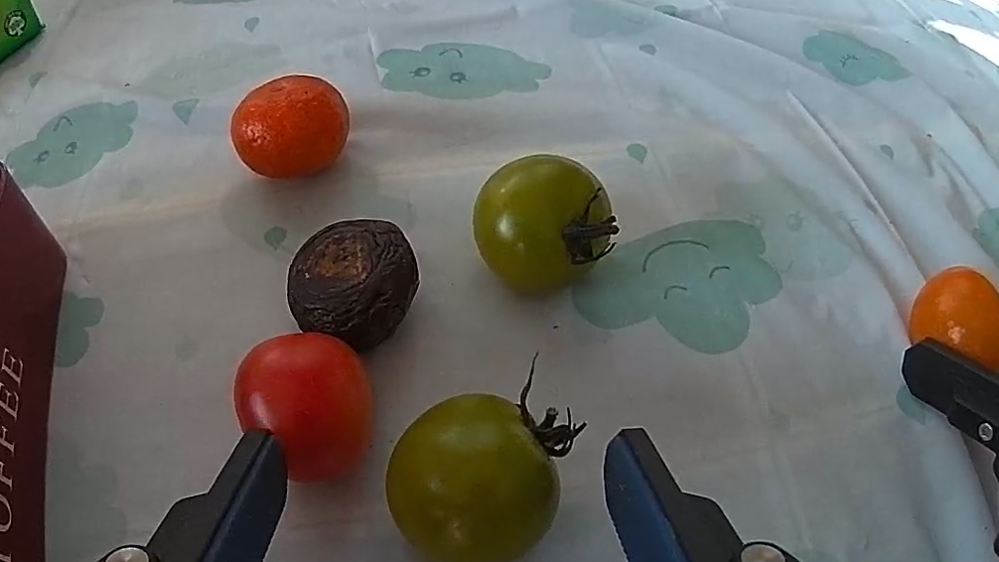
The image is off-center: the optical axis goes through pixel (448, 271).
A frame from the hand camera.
Operator: xyz of the orange mandarin relative to the camera, in metres, axes x right, y up, z forward.
Robot: (-0.048, 0.047, 0.178)
